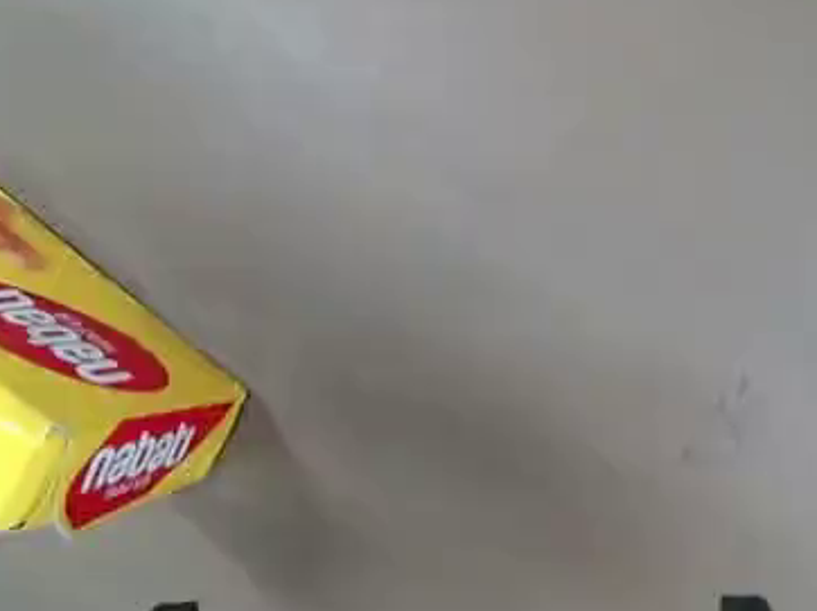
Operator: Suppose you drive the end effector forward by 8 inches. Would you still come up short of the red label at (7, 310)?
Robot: No
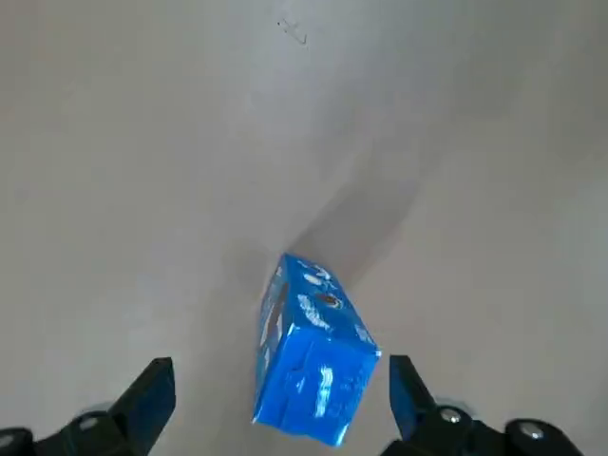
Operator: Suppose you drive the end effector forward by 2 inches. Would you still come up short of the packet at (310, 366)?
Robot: No
